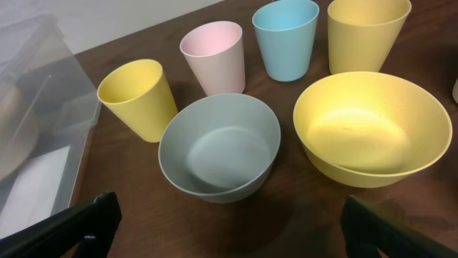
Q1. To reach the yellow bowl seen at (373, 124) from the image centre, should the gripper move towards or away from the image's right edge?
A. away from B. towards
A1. B

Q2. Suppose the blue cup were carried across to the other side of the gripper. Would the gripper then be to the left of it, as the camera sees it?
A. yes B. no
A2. B

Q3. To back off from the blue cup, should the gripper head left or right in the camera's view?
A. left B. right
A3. A

